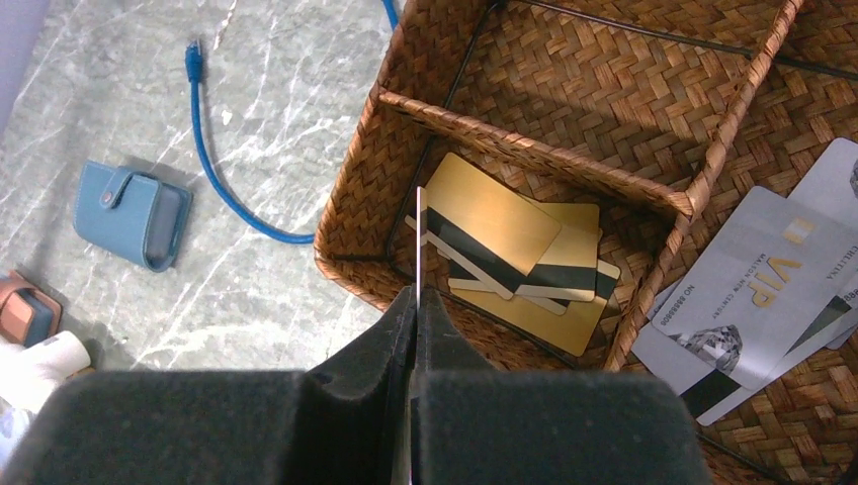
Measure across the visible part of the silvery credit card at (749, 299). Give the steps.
Real span ≈ 8.8 cm
Edge pixels: (703, 361), (817, 212)
Span in the image = √((817 − 703)² + (361 − 212)²) = 188 px
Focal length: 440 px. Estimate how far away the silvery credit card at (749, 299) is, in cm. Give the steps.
Distance = focal length × real span ÷ span in the image = 440 × 8.8 ÷ 188 = 20.6 cm
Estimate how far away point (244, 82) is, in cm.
36.0
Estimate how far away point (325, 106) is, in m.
0.325
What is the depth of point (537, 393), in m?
0.032
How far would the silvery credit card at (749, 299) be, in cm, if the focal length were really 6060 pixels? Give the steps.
Distance = focal length × real span ÷ span in the image = 6060 × 8.8 ÷ 188 = 283.7 cm
